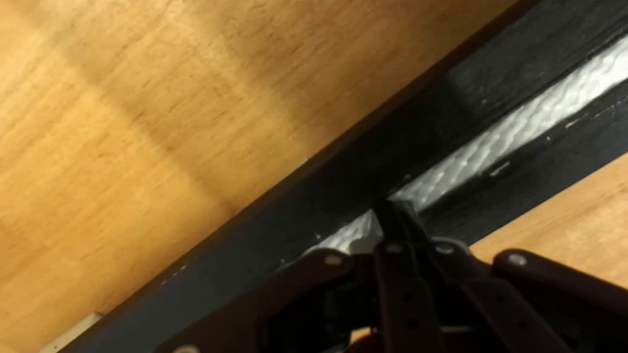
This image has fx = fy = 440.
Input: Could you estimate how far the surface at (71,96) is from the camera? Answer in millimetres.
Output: roughly 206 millimetres
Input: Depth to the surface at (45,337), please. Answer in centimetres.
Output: roughly 27.9 centimetres
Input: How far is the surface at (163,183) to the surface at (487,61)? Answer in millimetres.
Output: roughly 164 millimetres
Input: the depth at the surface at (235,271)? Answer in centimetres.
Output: roughly 18.0 centimetres
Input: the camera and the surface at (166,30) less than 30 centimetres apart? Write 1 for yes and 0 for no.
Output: 1
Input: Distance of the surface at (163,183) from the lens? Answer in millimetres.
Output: roughly 227 millimetres
